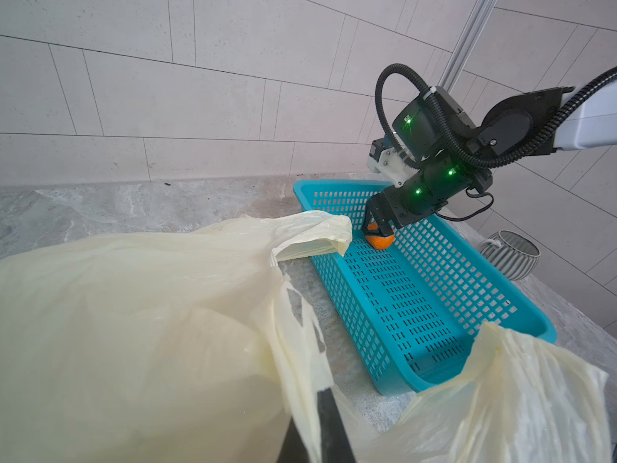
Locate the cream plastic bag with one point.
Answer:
(113, 321)

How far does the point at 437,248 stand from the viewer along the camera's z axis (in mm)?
485

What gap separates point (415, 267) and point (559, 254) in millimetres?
416

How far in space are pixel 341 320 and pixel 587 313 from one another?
2.112ft

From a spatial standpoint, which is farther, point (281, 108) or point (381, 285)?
point (281, 108)

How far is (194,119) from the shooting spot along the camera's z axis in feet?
1.77

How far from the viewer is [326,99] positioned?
65.4 cm

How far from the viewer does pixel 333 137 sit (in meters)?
0.73

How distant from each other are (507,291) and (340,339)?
263 mm

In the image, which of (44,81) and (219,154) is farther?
(219,154)

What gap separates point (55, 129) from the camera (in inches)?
17.81

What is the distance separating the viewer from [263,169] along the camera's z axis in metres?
0.68

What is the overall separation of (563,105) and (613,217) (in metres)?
0.51

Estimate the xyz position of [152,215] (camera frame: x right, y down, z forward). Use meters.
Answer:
(-0.278, -0.026, 0.469)

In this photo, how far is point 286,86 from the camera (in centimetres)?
59.0

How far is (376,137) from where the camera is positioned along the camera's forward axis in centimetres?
80.0

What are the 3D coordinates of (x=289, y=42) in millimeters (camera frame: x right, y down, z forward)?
(-38, -357, 542)

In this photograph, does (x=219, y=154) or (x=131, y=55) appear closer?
(x=131, y=55)
